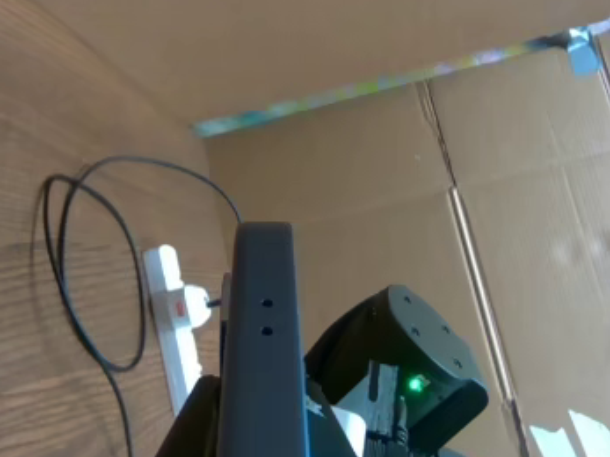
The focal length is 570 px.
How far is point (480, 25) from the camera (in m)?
0.888
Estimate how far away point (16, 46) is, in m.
0.535
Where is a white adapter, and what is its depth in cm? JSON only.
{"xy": [181, 313], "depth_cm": 67.1}
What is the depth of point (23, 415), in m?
0.416
